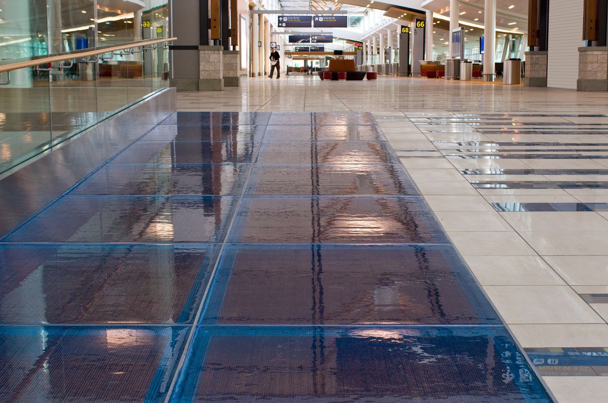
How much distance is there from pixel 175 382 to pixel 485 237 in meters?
2.48

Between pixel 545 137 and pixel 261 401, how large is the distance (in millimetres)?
8009

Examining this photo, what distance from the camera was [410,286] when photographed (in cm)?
368

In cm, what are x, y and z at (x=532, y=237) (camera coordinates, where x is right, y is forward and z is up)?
(131, 459, -20)

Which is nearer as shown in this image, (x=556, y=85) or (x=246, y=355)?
(x=246, y=355)

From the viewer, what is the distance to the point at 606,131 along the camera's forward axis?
10271 mm

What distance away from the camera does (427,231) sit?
15.6ft

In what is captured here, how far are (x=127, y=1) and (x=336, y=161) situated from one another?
4232 millimetres

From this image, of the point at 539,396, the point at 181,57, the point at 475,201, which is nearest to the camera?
the point at 539,396

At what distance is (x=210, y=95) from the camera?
64.2 feet

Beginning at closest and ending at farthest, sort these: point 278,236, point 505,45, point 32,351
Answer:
point 32,351 < point 278,236 < point 505,45

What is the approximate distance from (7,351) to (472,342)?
166cm

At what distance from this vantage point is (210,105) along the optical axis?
608 inches

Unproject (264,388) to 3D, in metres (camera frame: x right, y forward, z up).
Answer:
(-0.12, 2.54, -0.59)

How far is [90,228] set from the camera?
4.99 meters

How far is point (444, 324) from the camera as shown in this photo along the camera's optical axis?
315 cm

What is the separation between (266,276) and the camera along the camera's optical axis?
12.7ft

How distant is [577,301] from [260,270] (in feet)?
4.90

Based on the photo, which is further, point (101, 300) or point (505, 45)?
point (505, 45)

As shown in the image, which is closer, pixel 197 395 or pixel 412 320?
pixel 197 395

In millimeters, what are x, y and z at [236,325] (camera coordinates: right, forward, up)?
(-260, 3165, -481)

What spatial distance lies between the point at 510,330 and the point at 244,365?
1.03 metres

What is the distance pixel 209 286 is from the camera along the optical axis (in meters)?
3.72
